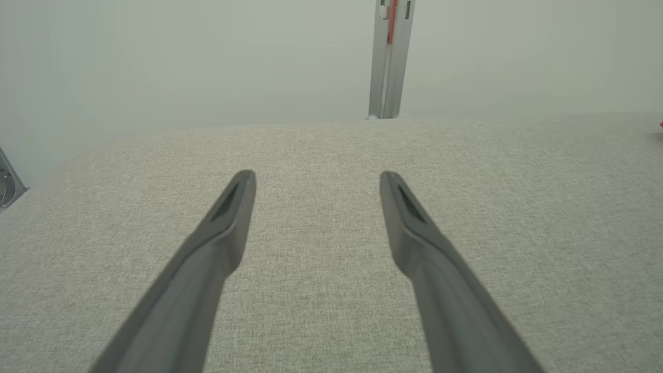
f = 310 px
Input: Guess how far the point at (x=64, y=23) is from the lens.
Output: About 0.572 m.
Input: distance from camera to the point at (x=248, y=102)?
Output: Maybe 0.726 m.
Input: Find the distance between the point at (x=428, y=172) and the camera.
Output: That's 0.334 m.
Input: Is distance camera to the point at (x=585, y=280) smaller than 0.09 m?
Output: No
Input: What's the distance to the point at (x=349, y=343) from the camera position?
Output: 0.196 m, roughly.
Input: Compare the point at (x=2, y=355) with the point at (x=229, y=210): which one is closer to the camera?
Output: The nearer one is the point at (x=229, y=210).
